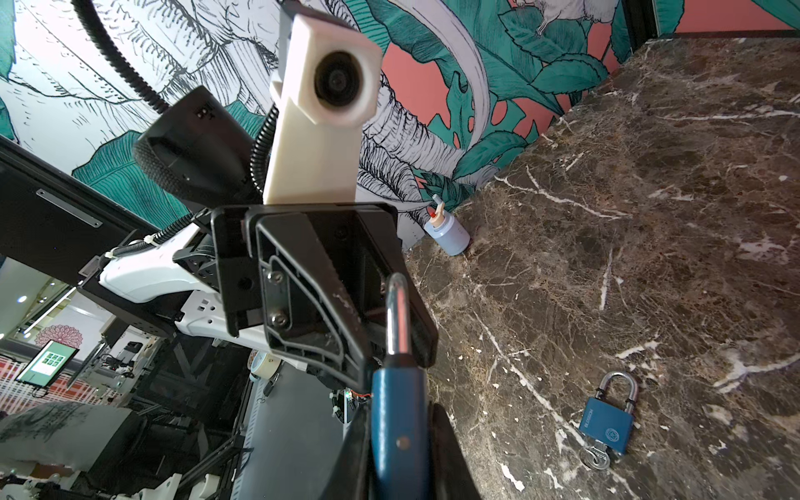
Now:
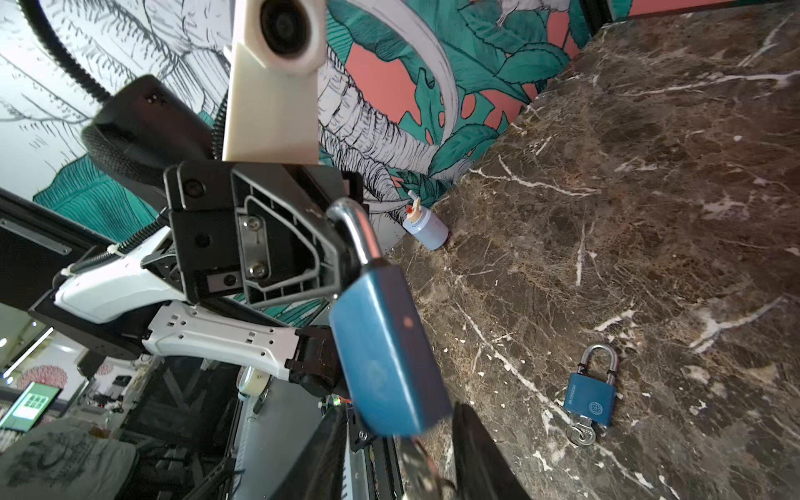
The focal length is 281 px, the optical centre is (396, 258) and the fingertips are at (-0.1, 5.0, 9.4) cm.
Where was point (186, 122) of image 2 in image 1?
[228, 133]
